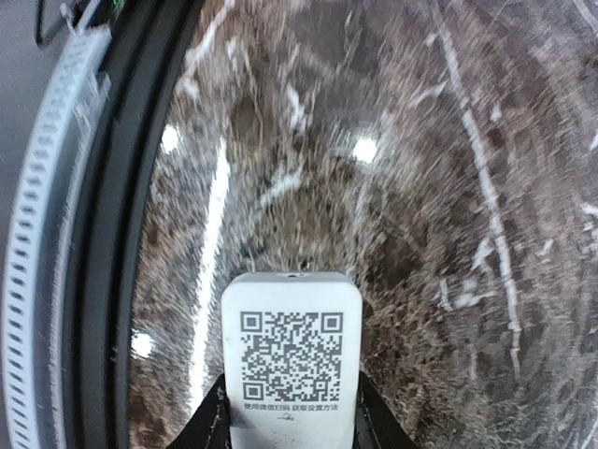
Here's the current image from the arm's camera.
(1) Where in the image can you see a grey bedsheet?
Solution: no grey bedsheet visible
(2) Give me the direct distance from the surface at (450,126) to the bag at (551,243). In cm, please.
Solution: bag not visible
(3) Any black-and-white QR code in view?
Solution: yes
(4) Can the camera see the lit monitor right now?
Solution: no
